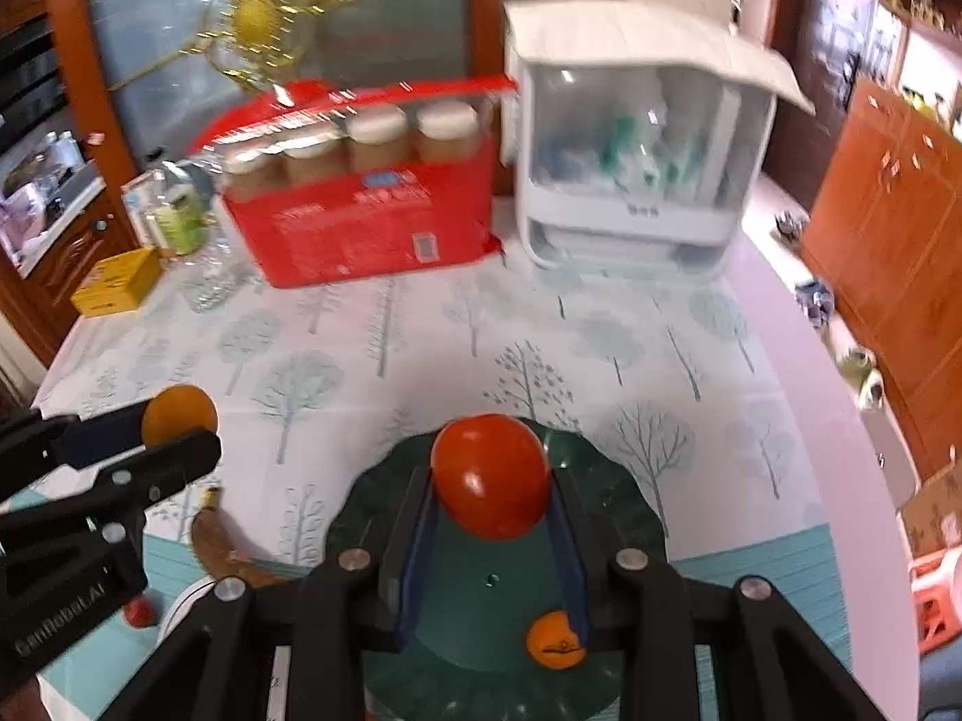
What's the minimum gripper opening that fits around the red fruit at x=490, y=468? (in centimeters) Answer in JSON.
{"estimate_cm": 3}
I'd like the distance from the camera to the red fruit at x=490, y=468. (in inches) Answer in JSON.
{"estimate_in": 4}
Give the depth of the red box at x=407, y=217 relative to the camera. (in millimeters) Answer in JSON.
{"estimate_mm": 408}
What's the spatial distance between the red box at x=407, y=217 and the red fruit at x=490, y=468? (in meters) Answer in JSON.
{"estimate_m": 0.36}
